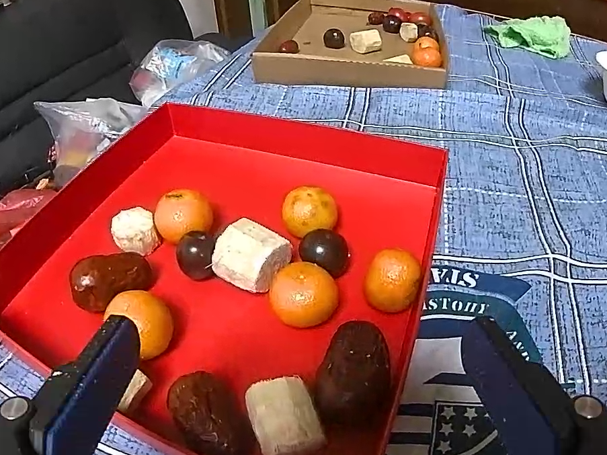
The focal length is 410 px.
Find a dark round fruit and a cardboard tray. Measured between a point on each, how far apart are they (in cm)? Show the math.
Dark round fruit: at (322, 248), depth ≈ 21.9 cm
Cardboard tray: at (319, 11), depth ≈ 63.7 cm
Offset in the image plane ≈ 34.2 cm
Depth offset = 63.7 − 21.9 = 41.8 cm
Straight-line distance = √(offset in the image plane² + depth offset²) = √(34.2² + 41.8²) = 54.0 cm
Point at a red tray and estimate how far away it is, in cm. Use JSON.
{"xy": [244, 160], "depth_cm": 32.2}
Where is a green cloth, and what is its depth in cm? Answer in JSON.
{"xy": [546, 35], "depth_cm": 51.7}
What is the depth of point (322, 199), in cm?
24.4
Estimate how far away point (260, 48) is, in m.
0.440
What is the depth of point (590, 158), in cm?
30.7
